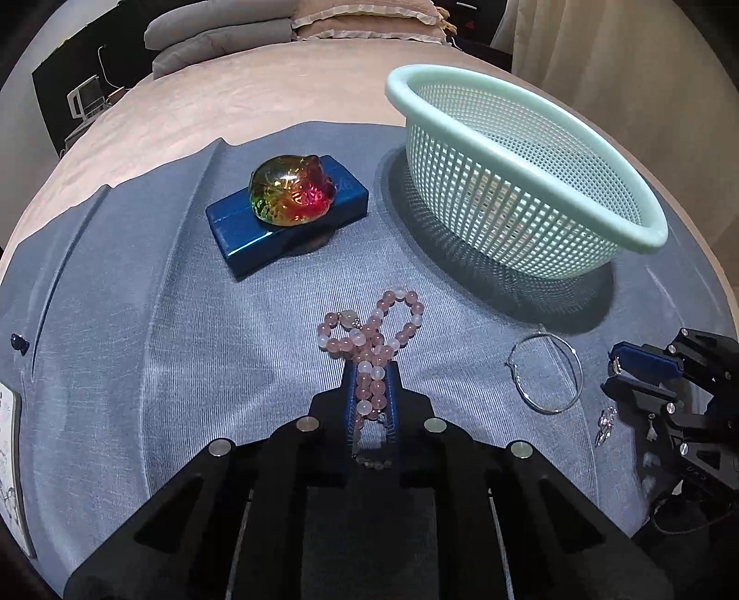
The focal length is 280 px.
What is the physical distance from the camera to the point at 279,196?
12.7cm

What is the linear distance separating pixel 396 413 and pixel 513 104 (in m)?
0.268

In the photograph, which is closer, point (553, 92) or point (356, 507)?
point (356, 507)

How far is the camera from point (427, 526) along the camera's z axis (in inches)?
3.39

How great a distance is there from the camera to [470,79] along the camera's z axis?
0.176 metres

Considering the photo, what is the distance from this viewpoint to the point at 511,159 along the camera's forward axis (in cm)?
8.4

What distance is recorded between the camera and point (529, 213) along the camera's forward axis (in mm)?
101

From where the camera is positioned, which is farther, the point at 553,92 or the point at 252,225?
the point at 553,92

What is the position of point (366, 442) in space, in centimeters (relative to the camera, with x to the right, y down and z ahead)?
(-0.1, 5.8, 10.5)

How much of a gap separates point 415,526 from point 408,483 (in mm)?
48

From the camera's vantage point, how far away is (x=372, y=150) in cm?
20.8

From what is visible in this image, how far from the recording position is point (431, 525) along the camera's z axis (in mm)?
86

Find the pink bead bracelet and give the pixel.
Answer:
[374, 333]

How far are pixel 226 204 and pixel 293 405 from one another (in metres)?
0.119

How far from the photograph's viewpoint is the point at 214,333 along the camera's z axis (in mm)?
123

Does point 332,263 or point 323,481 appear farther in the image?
point 332,263

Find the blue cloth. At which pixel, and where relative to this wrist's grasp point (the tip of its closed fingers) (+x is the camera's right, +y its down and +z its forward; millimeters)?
(184, 368), offset (-86, -3, -20)

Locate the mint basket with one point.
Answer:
[523,152]

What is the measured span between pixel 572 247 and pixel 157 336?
20.6 centimetres

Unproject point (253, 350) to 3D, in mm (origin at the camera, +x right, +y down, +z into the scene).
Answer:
(-52, 23, 121)
